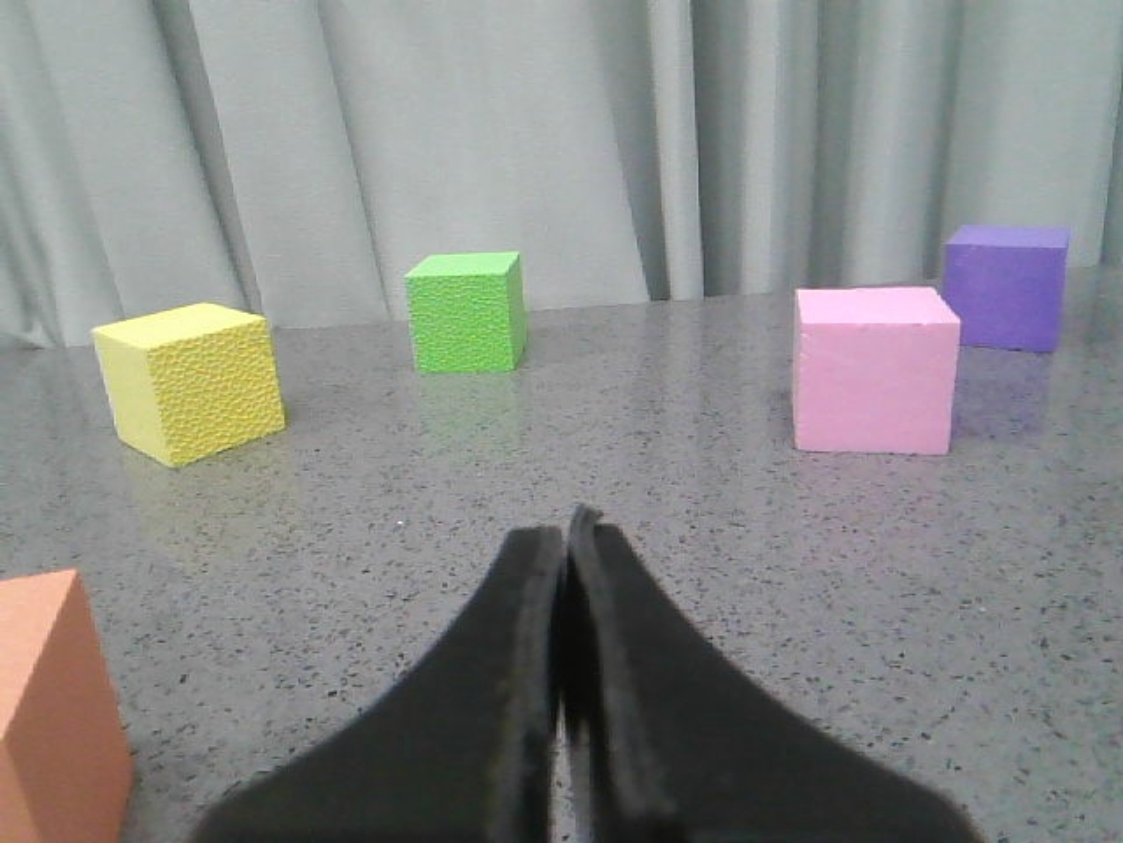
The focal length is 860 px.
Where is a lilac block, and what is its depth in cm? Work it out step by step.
Location: (1004, 273)
Edges: (999, 346), (1008, 227)
Apparent size = √((1008 - 999)² + (346 - 227)²) = 119 px
Actual size ≈ 7.1 cm
Depth = focal length · actual size / apparent size = 860 · 7.1 / 119 = 51.3 cm
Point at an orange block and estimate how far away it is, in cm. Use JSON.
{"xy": [64, 750], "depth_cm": 18.1}
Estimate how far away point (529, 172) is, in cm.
61.7
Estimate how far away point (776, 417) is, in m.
0.422
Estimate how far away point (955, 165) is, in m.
0.673
